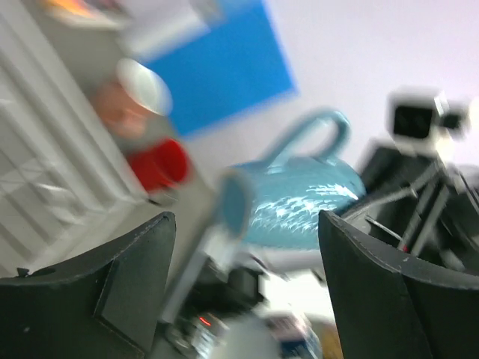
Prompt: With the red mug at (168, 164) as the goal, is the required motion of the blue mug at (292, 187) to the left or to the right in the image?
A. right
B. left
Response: B. left

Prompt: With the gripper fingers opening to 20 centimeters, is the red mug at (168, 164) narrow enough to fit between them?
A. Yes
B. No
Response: A. Yes

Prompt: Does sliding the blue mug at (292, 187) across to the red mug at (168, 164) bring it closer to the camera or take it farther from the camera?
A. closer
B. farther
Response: B. farther

